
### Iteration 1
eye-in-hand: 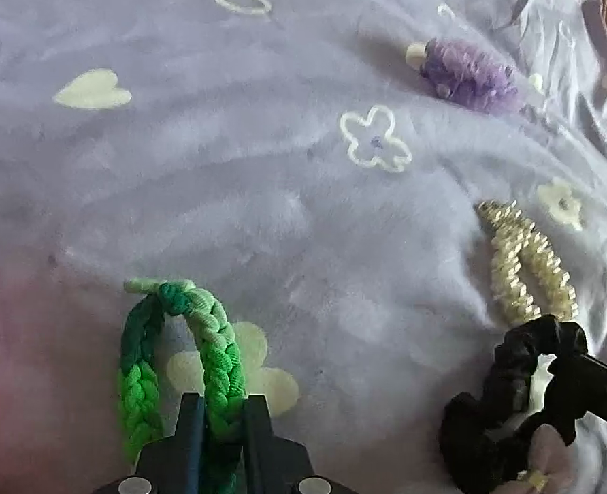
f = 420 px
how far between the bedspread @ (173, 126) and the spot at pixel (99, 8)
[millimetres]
A straight line from the bedspread @ (173, 126) to the spot at pixel (99, 8) would be 120 mm long.
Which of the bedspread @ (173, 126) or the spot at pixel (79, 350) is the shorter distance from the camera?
Of the bedspread @ (173, 126) and the spot at pixel (79, 350), the one in front from the camera's view is the spot at pixel (79, 350).
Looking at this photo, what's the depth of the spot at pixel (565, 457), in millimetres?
The scene depth at the spot at pixel (565, 457) is 112 mm.

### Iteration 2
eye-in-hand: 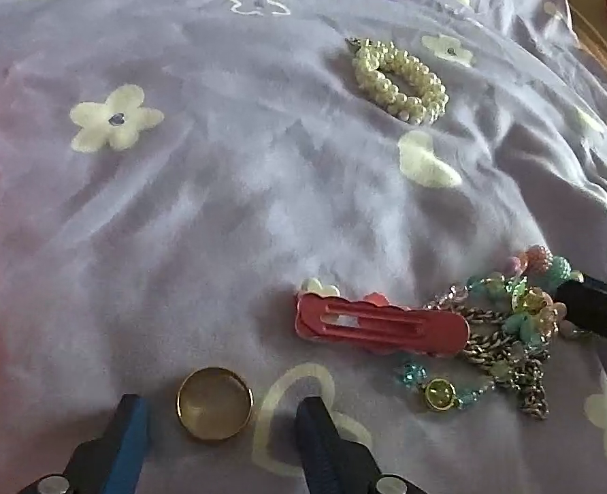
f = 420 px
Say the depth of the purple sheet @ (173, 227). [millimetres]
The purple sheet @ (173, 227) is at a depth of 143 mm.
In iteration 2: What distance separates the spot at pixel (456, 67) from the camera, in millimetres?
Seen from the camera, the spot at pixel (456, 67) lies at a depth of 263 mm.
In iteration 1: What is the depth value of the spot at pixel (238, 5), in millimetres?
The spot at pixel (238, 5) sits 248 mm from the camera.

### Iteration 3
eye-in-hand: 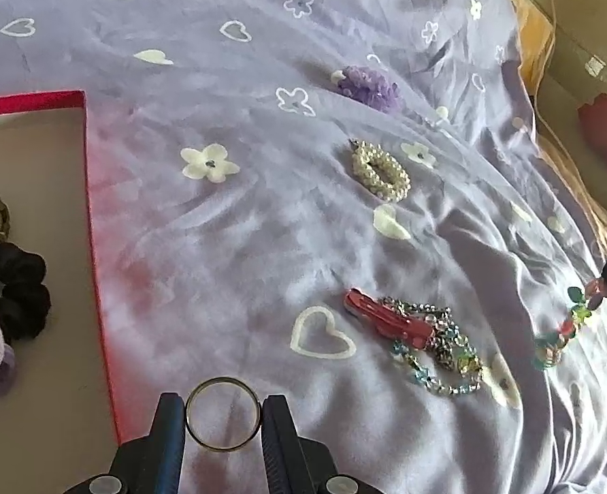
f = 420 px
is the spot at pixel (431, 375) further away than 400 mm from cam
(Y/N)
N
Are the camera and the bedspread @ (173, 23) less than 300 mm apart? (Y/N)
N
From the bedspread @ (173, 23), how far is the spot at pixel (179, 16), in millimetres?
The Euclidean distance from the bedspread @ (173, 23) to the spot at pixel (179, 16) measures 19 mm.

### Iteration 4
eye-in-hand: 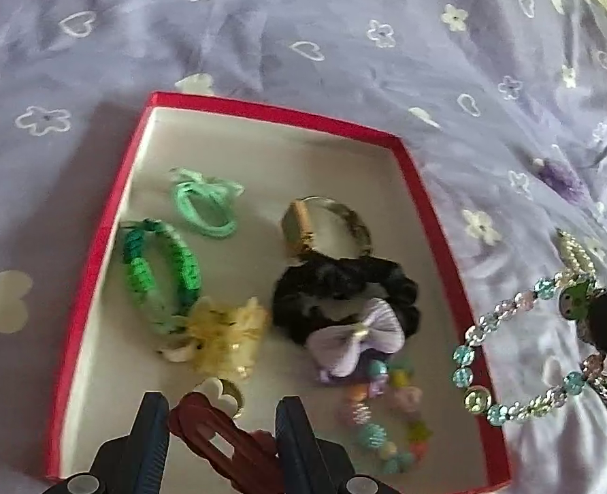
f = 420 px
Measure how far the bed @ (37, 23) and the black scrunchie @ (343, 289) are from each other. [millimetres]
Going straight from the bed @ (37, 23) to the black scrunchie @ (343, 289) covers 378 mm.
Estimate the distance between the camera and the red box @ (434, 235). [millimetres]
The camera is separated from the red box @ (434, 235) by 282 mm.
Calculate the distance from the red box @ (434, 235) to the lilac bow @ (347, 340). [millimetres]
Measured in 3D, the distance from the red box @ (434, 235) to the lilac bow @ (347, 340) is 125 mm.
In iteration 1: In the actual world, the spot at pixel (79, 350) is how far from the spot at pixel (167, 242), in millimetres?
The distance of the spot at pixel (79, 350) from the spot at pixel (167, 242) is about 50 mm.
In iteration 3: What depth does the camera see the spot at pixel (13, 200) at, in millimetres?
Relative to the camera, the spot at pixel (13, 200) sits at a depth of 207 mm.
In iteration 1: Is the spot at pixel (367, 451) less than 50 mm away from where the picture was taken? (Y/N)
N
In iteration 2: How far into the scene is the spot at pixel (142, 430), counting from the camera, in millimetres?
The spot at pixel (142, 430) lies at roughly 97 mm from the camera.
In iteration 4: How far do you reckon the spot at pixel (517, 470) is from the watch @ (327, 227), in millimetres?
The straight-line distance between the spot at pixel (517, 470) and the watch @ (327, 227) is 199 mm.
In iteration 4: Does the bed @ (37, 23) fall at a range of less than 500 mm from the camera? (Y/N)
Y
